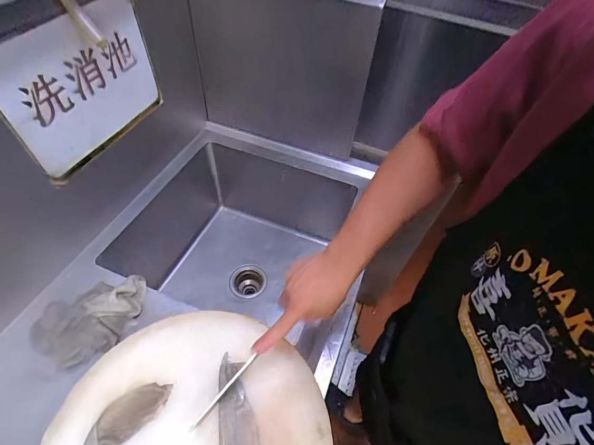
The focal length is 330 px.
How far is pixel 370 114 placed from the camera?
914mm

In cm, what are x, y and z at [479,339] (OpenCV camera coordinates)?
(15.2, 9.7, 27.4)

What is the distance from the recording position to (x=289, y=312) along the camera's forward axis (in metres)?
0.447

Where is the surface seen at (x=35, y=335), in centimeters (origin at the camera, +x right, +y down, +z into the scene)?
(-43.3, 18.7, 54.8)

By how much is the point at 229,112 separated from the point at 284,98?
0.186 metres

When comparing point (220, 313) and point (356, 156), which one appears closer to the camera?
point (220, 313)

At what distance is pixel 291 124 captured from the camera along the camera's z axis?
115.4cm

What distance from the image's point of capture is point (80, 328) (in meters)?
0.555

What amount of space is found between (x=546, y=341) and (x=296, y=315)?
0.289 meters

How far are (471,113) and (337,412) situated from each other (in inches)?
44.20

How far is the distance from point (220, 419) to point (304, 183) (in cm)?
63.0

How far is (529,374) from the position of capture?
0.233 m

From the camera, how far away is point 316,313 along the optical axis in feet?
1.463

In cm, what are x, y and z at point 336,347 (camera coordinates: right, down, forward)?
(6.9, 22.0, 58.3)

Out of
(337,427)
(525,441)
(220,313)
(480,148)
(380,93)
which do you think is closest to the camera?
(525,441)

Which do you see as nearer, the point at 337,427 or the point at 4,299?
the point at 4,299

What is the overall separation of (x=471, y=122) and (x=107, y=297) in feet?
2.003

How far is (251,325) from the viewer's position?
1.811 ft

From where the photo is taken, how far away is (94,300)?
0.573 meters

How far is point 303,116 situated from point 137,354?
827 millimetres

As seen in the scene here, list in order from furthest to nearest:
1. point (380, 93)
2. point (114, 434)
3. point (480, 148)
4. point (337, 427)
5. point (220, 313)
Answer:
point (337, 427), point (380, 93), point (220, 313), point (114, 434), point (480, 148)

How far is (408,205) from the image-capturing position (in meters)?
0.428

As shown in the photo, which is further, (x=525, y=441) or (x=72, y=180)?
(x=72, y=180)
